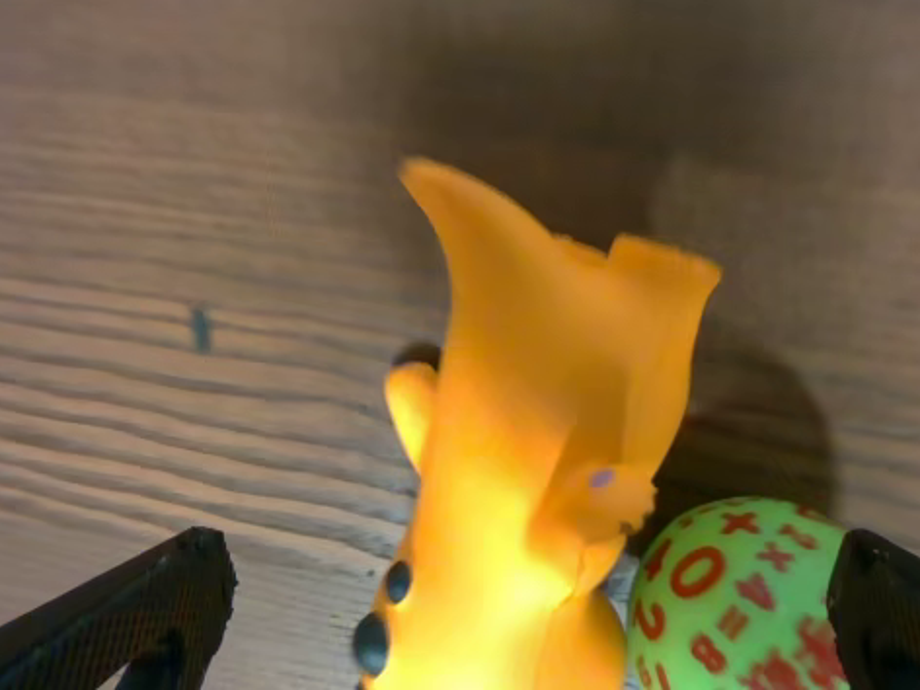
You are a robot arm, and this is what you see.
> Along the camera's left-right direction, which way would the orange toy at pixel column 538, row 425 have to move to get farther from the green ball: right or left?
Left.
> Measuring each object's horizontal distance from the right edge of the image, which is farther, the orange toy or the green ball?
The orange toy.
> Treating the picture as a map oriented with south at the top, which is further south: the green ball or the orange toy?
The orange toy.
